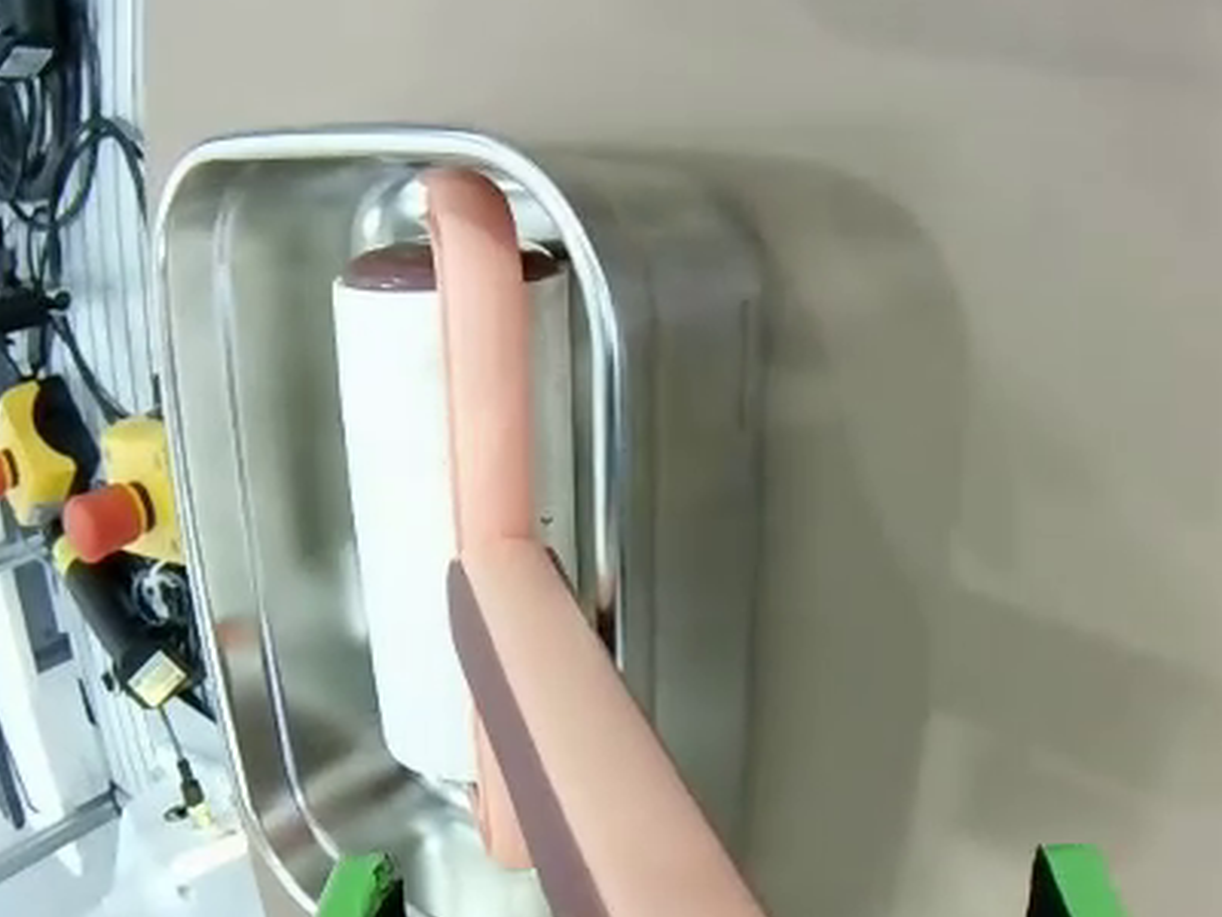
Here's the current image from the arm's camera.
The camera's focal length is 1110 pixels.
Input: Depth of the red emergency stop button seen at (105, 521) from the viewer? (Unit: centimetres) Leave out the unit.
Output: 52.0
